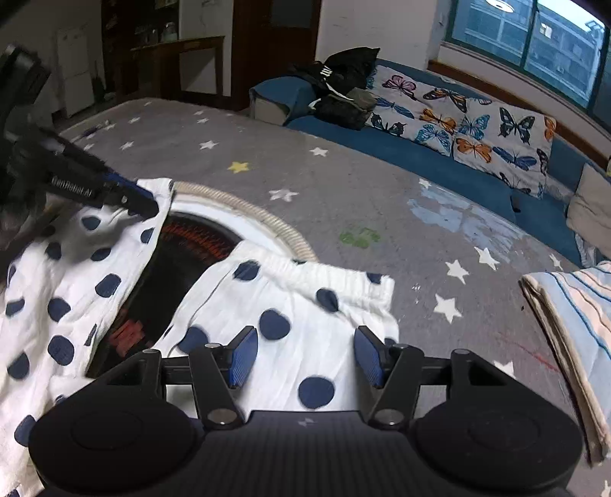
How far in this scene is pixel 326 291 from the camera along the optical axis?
187mm

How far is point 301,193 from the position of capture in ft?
0.891

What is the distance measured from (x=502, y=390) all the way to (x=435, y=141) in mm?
1499

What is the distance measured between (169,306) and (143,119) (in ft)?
1.448

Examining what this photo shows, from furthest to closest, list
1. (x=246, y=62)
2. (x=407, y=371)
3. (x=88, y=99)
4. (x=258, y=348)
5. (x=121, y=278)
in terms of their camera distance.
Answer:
(x=88, y=99)
(x=246, y=62)
(x=121, y=278)
(x=258, y=348)
(x=407, y=371)

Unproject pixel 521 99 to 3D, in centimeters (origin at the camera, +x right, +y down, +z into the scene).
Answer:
(152.3, -115.1, 129.1)

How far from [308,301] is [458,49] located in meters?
2.422

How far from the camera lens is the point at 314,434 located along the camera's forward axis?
0.163 feet

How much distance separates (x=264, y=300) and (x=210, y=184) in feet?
0.513

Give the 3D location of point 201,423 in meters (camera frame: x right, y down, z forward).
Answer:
(-0.023, 0.035, 0.053)

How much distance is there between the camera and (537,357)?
161mm

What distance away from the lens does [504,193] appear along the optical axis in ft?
3.517

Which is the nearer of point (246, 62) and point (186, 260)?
point (186, 260)

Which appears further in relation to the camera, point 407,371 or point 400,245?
point 400,245

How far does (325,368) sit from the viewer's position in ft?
0.483

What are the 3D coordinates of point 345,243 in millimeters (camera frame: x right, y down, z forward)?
(33, -16, 227)

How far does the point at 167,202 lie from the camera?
0.789ft

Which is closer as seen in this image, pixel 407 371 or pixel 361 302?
pixel 407 371

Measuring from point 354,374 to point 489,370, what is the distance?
8.9 cm

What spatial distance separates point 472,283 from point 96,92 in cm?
495.9

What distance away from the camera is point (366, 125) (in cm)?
134.3

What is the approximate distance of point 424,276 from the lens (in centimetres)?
21.1

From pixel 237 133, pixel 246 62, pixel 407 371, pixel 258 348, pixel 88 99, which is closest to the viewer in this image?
pixel 407 371
